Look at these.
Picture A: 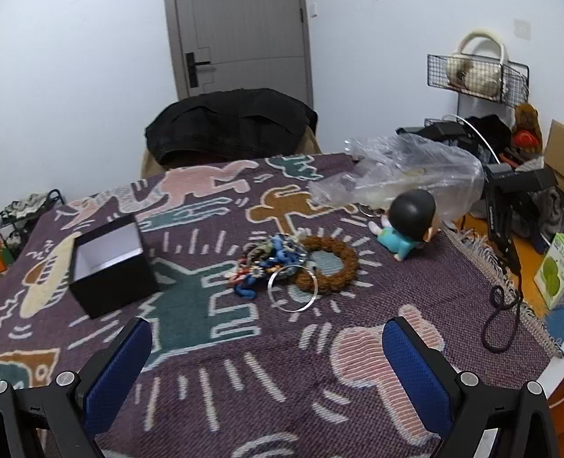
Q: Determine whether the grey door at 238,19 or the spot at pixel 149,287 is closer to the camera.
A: The spot at pixel 149,287.
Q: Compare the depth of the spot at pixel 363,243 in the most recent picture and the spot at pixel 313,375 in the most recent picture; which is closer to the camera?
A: The spot at pixel 313,375 in the most recent picture.
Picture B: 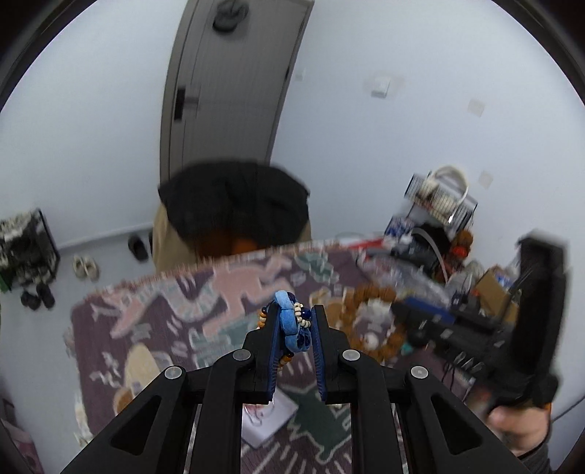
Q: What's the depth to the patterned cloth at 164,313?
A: 0.393m.
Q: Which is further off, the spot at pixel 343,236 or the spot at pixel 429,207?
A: The spot at pixel 343,236.
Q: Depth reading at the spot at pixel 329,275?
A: 0.606m.
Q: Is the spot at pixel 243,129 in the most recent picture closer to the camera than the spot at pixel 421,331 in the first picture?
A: No.
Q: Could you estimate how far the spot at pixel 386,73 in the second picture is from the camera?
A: 0.767m.
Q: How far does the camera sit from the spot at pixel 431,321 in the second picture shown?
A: 0.150m.
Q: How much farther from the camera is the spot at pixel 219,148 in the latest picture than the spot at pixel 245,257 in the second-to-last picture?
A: 1.105m.
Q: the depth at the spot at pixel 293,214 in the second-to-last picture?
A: 0.431m.
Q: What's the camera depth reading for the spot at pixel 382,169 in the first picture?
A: 0.372m.
